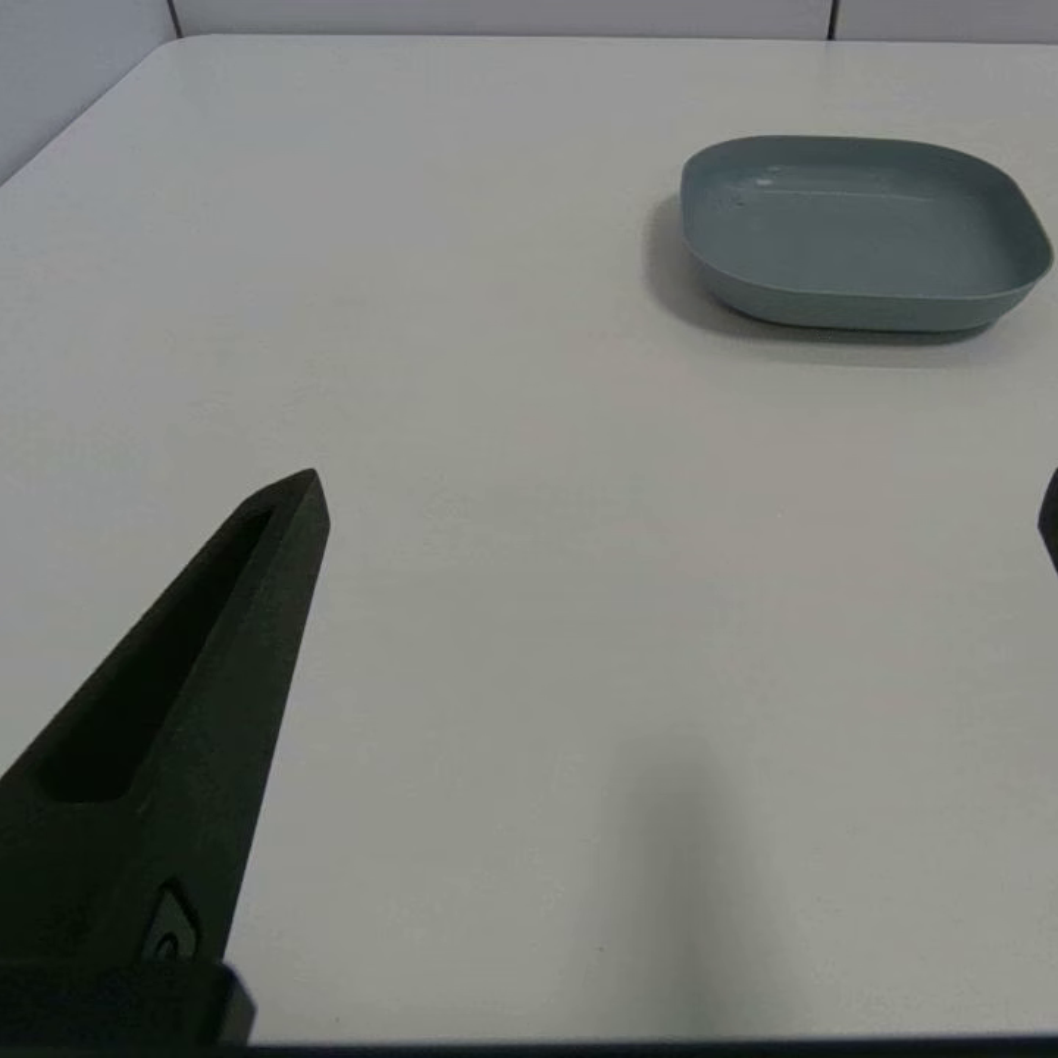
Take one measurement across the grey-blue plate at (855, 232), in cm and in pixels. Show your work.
Actual size ≈ 13.9 cm
Opposite edges: (683, 225), (1047, 242)
Size in pixels = √((1047 − 683)² + (242 − 225)²) = 364 px
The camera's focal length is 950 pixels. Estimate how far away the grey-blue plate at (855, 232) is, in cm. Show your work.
Distance from the camera = focal length × actual size / size in pixels = 950 × 13.9 / 364 = 36.3 cm
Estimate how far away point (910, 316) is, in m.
0.324
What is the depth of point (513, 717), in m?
0.220
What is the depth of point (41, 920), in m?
0.063
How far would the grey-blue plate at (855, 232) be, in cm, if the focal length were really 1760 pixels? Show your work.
Distance from the camera = focal length × actual size / size in pixels = 1760 × 13.9 / 364 = 67.2 cm
